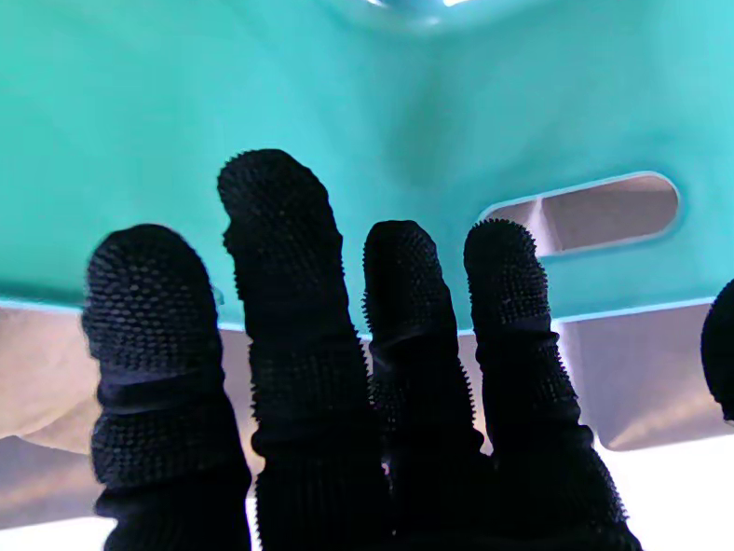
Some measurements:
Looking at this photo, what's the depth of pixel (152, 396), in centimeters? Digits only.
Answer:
7.3
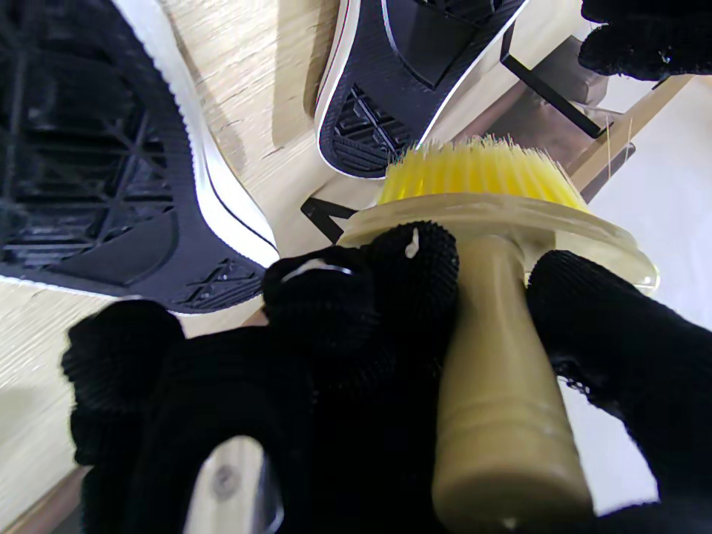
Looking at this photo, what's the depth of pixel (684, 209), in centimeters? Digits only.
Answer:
58.7
